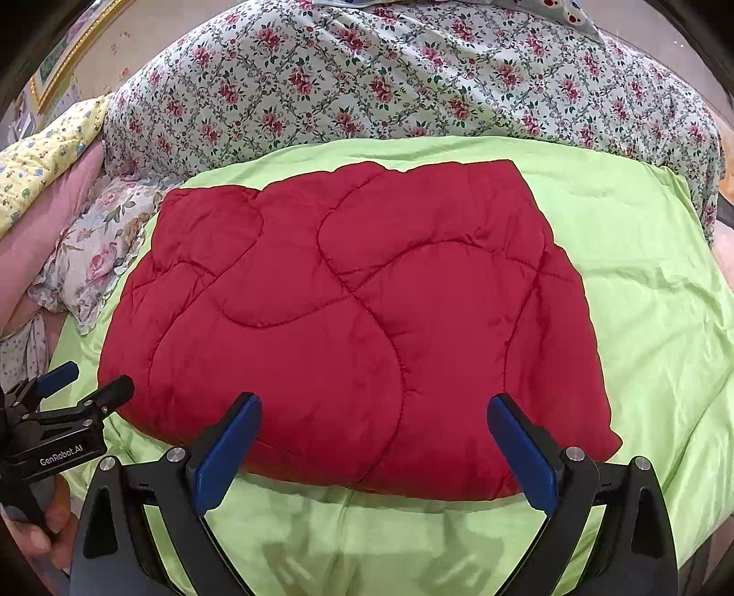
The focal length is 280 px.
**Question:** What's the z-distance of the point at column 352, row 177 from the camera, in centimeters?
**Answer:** roughly 25.6 cm

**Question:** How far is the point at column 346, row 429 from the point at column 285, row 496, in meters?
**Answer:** roughly 0.122 m

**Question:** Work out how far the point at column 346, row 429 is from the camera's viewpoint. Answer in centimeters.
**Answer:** roughly 14.6 cm

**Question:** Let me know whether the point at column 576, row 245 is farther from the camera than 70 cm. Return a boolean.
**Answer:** false

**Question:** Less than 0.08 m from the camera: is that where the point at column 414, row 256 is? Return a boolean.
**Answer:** false

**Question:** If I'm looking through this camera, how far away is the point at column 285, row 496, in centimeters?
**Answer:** roughly 19.7 cm

